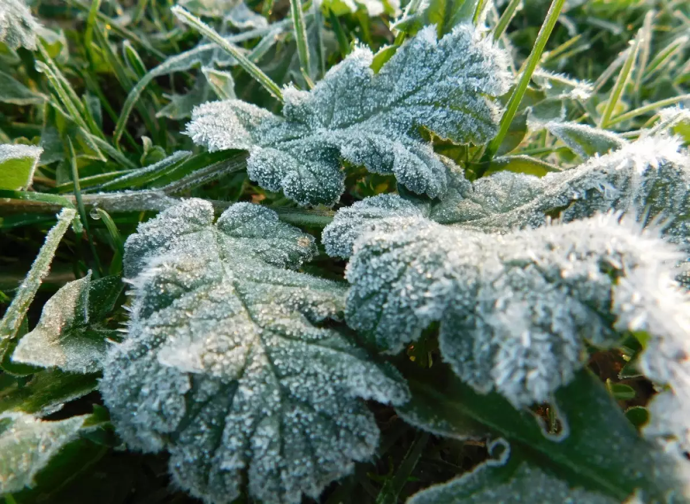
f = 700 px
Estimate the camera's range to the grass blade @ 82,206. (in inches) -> About 4.4 in
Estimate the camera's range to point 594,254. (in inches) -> About 3.1 in
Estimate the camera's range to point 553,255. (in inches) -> About 3.1 in
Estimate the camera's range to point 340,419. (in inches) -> About 3.2 in
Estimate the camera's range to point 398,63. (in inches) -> About 4.3 in
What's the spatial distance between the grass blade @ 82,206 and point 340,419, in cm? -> About 5.8 cm
